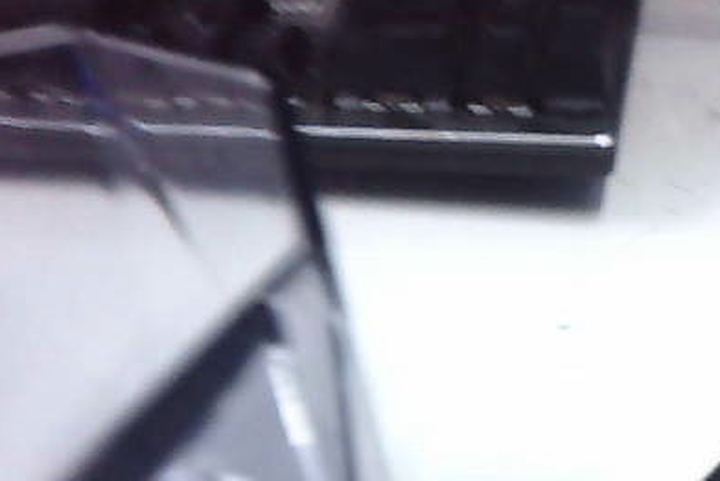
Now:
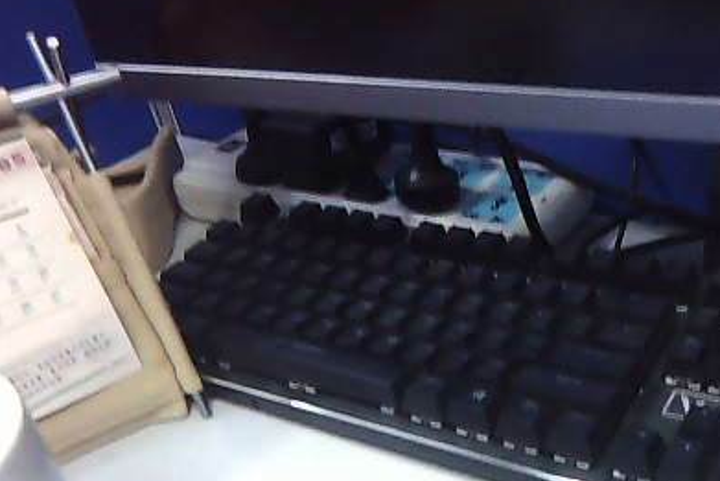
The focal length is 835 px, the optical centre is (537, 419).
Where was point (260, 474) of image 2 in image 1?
out of view
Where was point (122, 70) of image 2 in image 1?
out of view
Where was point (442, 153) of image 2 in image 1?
out of view
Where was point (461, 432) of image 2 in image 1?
out of view
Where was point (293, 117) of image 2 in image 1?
out of view
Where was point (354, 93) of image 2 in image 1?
out of view
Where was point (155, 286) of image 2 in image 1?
out of view
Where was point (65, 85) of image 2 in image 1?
out of view
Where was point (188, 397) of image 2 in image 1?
out of view
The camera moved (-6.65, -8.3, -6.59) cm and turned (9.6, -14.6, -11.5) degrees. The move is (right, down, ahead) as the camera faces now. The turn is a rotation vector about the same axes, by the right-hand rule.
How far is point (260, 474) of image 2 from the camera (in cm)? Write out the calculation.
In image 1: out of view, so can't triangulate
Depth by eye ≈ 38.6 cm
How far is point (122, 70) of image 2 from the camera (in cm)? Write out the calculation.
In image 1: out of view, so can't triangulate
Depth by eye ≈ 38.2 cm
